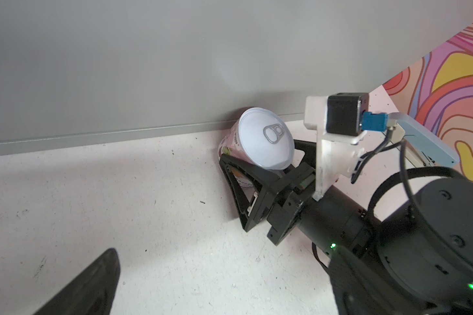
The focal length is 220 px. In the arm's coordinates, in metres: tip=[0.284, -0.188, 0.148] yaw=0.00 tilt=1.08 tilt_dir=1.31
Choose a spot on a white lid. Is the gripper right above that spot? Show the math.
White lid: pixel (266, 140)
Going straight down, the gripper lands at: (156, 274)
Offset right in the image ≈ 0.090 m
Offset up in the image ≈ 0.121 m
Image right, in the arm's axes = (cos(yaw), sin(yaw)) = (cos(0.00), sin(0.00)) = (1.000, 0.000)
Image up, in the arm's axes = (-sin(yaw), cos(yaw)) = (0.000, 1.000)
Move = offset right * image right + offset up * image up = 0.090 * (1.000, 0.000) + 0.121 * (0.000, 1.000) = (0.090, 0.121) m
Target = tip + move = (0.284, -0.188) + (0.090, 0.121) = (0.374, -0.067) m
Length of the move = sqrt(0.090^2 + 0.121^2) = 0.151 m
Lined up (within 0.02 m)? 0.151 >= 0.02, so no
